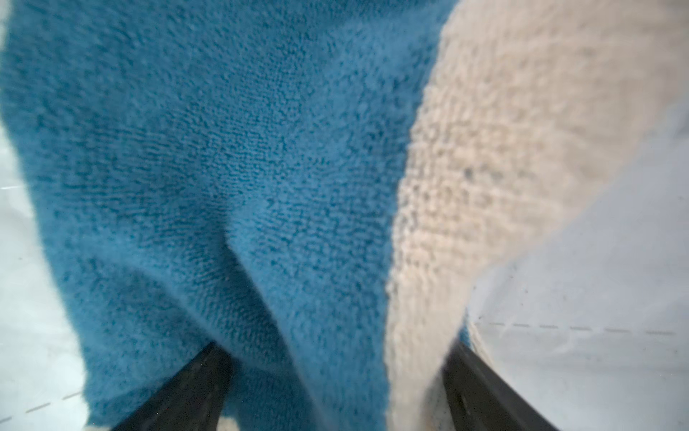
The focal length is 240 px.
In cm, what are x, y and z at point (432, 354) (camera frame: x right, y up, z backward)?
(3.2, -4.3, -8.1)

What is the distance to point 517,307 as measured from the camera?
105 mm

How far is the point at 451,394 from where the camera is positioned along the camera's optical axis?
8.8cm

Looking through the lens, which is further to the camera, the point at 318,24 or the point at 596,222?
the point at 596,222

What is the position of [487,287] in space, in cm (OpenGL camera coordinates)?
(6.5, -2.9, -10.4)

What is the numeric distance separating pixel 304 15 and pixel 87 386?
0.150m

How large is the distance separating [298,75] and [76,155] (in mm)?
58

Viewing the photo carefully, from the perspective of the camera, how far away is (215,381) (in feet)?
0.275

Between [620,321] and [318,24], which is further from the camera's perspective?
[620,321]

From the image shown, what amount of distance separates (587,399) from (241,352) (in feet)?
0.496

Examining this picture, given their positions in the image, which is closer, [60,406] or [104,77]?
[104,77]

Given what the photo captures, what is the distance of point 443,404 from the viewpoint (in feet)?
0.307

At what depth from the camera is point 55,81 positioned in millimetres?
56

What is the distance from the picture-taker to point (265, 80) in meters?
0.069

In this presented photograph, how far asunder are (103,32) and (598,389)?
0.695 feet

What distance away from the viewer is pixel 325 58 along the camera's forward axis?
6.7cm

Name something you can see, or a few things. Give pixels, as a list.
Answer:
- blue terry towel (223,149)

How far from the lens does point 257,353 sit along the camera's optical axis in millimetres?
87
